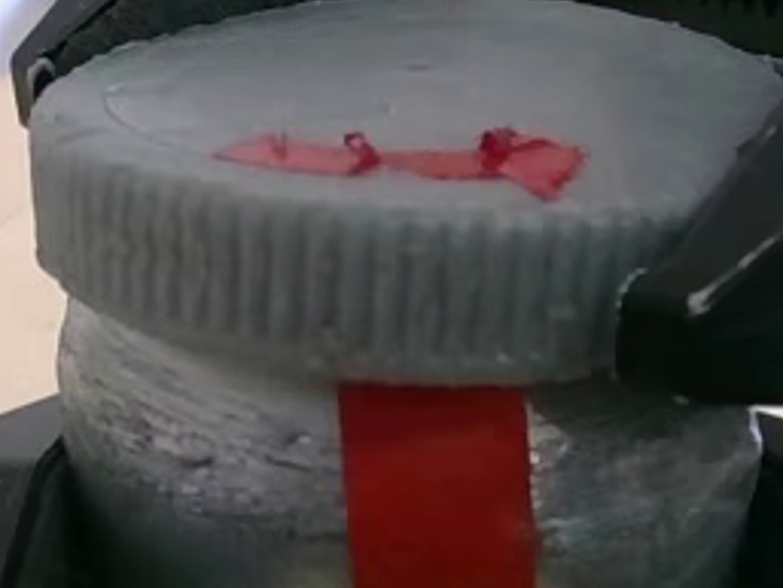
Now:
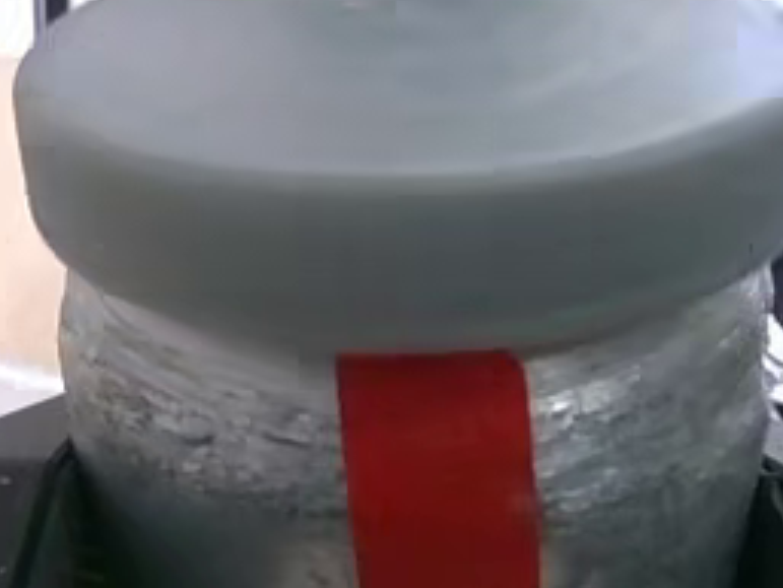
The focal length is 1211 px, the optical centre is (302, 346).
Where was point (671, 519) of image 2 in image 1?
on the gripper
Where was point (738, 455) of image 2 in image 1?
on the gripper
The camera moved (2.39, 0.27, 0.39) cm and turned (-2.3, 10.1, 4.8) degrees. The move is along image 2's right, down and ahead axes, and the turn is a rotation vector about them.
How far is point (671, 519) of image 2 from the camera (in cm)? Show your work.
Same point in image 1: it moves with the camera, so can't triangulate
Estimated depth ≈ 6.8 cm
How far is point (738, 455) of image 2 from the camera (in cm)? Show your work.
Same point in image 1: it moves with the camera, so can't triangulate
Estimated depth ≈ 7.1 cm
